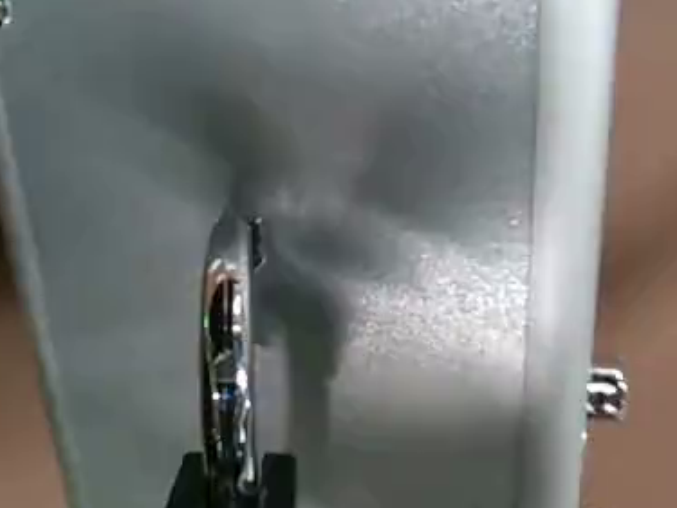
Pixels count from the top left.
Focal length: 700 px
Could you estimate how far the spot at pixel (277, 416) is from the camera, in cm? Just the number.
16.6
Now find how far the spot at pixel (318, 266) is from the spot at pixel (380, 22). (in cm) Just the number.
5.1
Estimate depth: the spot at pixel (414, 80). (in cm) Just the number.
13.0
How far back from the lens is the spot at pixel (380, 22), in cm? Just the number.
12.8
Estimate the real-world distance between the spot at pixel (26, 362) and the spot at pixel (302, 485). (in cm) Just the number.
24.7
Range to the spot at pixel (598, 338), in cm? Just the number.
44.3
